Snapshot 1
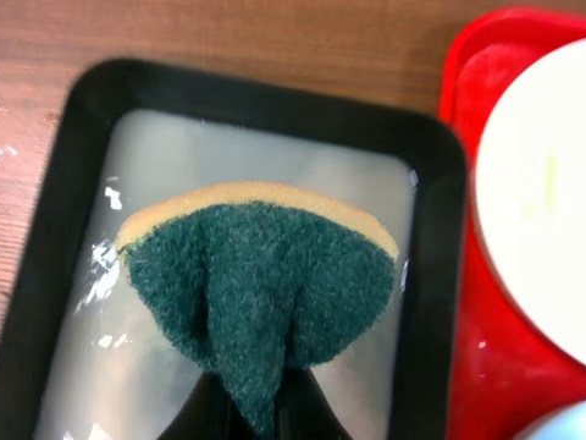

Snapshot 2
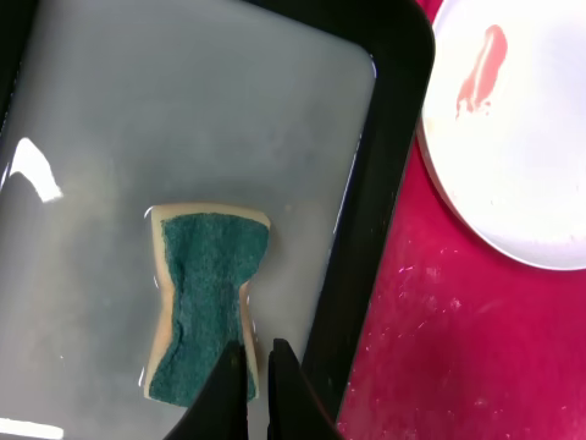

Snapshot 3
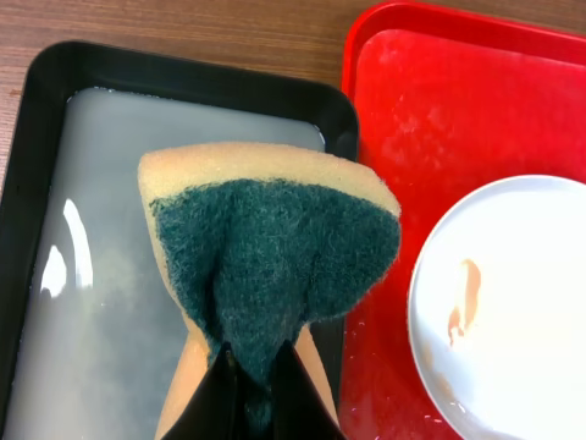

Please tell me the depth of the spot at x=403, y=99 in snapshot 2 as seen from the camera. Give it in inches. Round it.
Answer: 8
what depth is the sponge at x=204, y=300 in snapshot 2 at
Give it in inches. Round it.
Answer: 7
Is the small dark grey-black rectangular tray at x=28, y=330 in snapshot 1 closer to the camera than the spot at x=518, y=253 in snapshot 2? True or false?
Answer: True
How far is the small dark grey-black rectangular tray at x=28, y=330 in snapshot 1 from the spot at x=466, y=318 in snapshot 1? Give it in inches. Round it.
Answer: 8
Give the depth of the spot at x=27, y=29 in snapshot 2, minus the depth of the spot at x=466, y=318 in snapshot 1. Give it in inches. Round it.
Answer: -2
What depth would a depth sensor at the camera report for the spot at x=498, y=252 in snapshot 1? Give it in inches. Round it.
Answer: 9
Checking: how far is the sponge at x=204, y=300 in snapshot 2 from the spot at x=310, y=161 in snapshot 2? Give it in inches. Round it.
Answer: 4
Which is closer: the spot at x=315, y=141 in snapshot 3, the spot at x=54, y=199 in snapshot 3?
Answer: spot at x=54, y=199 in snapshot 3
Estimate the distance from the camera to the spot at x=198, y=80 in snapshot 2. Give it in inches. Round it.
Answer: 8
